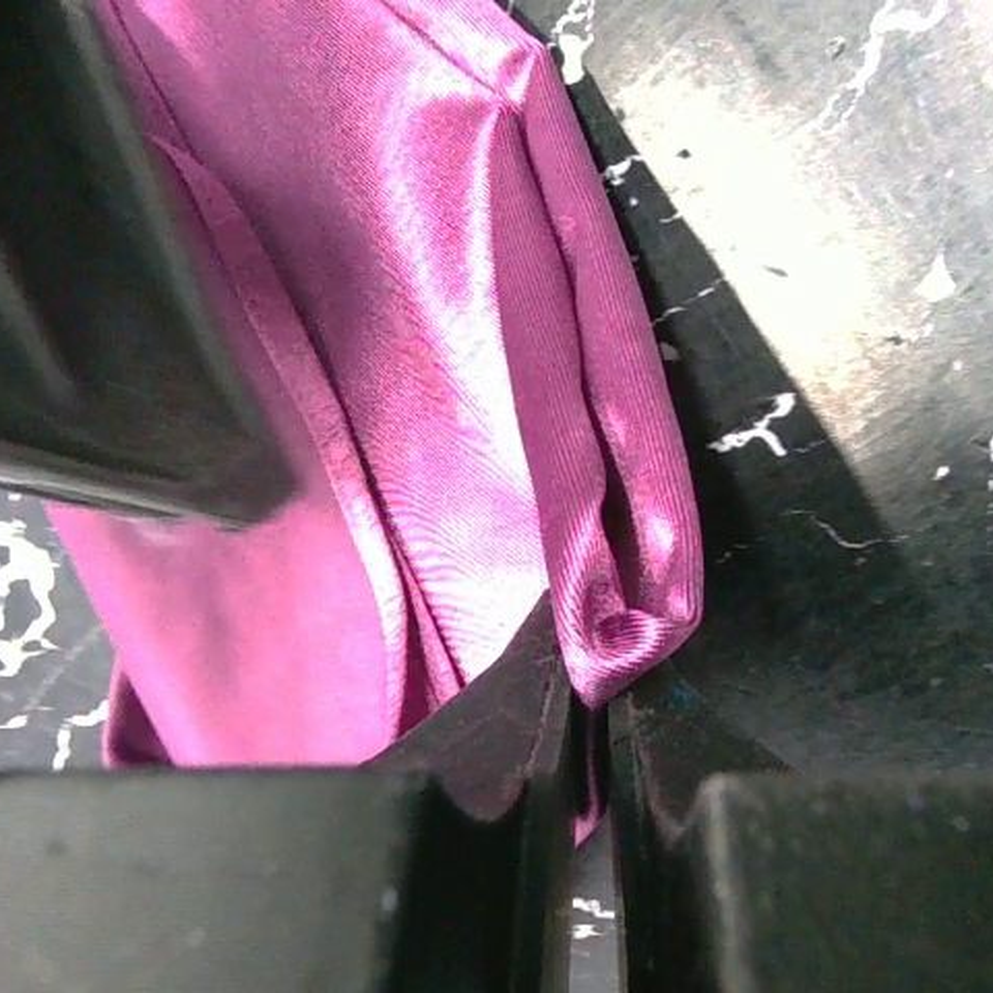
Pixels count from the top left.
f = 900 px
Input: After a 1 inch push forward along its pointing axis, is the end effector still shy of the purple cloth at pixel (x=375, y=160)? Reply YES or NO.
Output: YES.
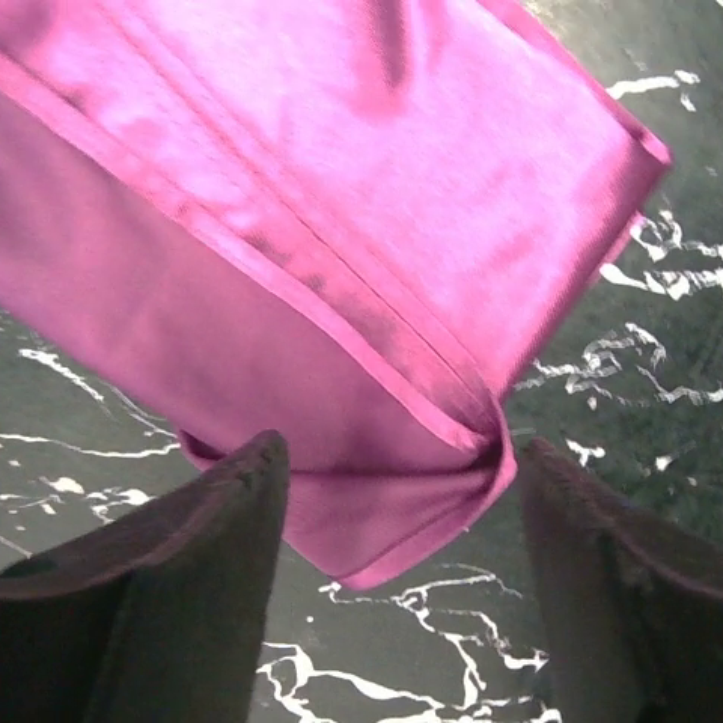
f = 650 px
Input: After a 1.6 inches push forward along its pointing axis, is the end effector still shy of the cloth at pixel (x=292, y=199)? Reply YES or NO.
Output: YES.
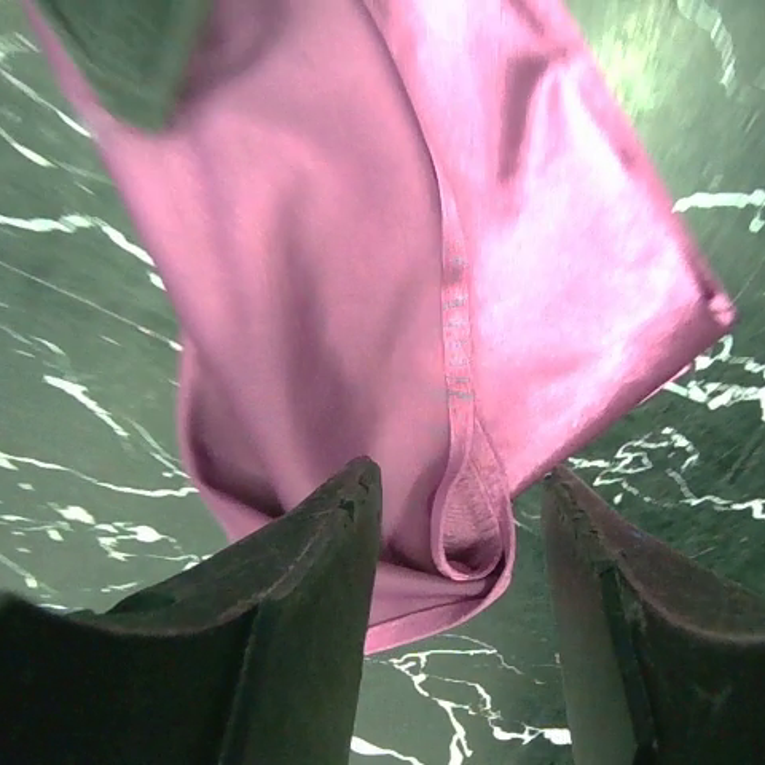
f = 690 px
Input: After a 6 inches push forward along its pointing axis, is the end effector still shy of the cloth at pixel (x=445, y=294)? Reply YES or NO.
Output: NO.
